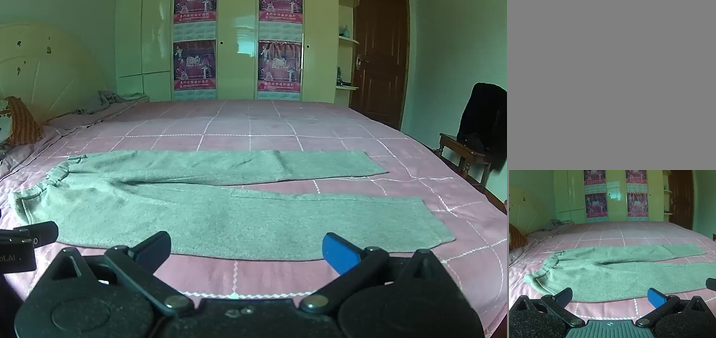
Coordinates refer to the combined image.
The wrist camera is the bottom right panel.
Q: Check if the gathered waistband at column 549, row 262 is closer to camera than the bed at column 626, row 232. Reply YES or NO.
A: YES
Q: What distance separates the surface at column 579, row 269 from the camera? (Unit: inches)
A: Approx. 15.2 inches
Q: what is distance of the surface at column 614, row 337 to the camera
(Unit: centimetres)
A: Approx. 4.7 centimetres
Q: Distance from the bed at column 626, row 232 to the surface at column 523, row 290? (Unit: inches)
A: Approx. 28.9 inches
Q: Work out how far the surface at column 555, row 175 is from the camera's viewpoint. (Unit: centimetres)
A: Approx. 148.5 centimetres
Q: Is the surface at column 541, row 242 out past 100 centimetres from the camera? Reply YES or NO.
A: NO
